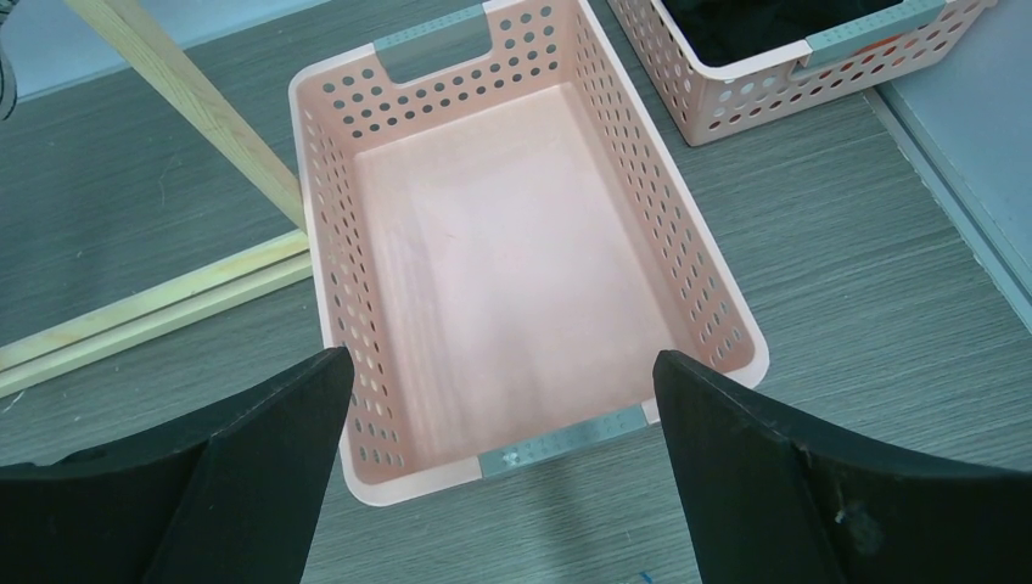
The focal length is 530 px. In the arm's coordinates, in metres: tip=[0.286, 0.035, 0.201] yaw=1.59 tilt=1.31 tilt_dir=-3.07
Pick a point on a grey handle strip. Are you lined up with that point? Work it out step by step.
Grey handle strip: at (564, 442)
Spot straight below the gripper: (545, 431)
Gap right in the picture ≈ 0.009 m
Gap up in the picture ≈ -0.005 m
Picture right, in the arm's axes = (cos(yaw), sin(yaw)) = (cos(1.59), sin(1.59)) = (-0.019, 1.000)
Picture up, in the arm's axes = (-sin(yaw), cos(yaw)) = (-1.000, -0.019)
Move = gap right × picture right + gap up × picture up = 0.009 × (-0.019, 1.000) + (-0.005) × (-1.000, -0.019) = (0.005, 0.009) m
Goal = tip + move = (0.286, 0.035) + (0.005, 0.009) = (0.291, 0.044) m
Length of the move = √(0.005² + 0.009²) = 0.010 m
Lined up (within 0.02 m)? 0.010 < 0.02, so yes
